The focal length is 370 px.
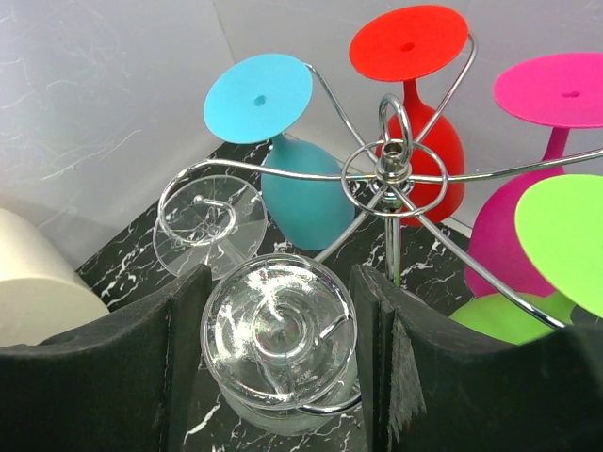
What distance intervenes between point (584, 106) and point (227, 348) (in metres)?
0.20

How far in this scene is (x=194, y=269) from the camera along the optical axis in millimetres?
134

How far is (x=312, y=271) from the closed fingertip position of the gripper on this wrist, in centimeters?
1.7

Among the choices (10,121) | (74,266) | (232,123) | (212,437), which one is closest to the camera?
(232,123)

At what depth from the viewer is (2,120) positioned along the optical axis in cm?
46.7

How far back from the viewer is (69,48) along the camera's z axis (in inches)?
18.91

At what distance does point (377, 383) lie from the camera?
100 mm

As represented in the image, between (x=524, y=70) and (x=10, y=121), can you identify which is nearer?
(x=524, y=70)

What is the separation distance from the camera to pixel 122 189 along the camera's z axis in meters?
0.64

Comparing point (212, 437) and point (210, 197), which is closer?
point (210, 197)

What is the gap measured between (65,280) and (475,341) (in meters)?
0.44

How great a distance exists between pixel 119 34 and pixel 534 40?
513 mm

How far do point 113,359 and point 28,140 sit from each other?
57.2 cm

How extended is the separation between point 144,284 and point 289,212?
1.214 ft

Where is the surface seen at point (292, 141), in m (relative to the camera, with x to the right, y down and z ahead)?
(-0.007, -0.068, 0.288)

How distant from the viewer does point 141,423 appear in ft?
0.24

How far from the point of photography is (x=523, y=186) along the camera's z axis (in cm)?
23.7

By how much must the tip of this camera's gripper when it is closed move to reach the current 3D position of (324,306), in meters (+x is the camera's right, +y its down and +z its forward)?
(0.016, 0.011, -0.015)

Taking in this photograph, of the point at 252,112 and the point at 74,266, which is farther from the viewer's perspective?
the point at 74,266

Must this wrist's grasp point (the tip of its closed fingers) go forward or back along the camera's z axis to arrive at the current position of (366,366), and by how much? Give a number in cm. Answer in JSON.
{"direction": "back", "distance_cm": 3.3}

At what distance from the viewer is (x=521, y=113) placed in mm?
183

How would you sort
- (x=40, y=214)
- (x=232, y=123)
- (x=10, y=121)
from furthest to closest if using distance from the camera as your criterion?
(x=40, y=214) > (x=10, y=121) > (x=232, y=123)

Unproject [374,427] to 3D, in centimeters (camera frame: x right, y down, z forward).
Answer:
(2.1, 5.6, 10.4)

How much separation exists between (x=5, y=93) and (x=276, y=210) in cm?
40.5

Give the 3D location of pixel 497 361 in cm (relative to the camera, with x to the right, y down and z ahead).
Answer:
(2.4, 1.6, 4.5)

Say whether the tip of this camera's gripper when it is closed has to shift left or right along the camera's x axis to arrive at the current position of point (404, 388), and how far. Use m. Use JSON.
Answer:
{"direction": "right", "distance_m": 0.030}

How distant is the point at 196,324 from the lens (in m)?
0.12
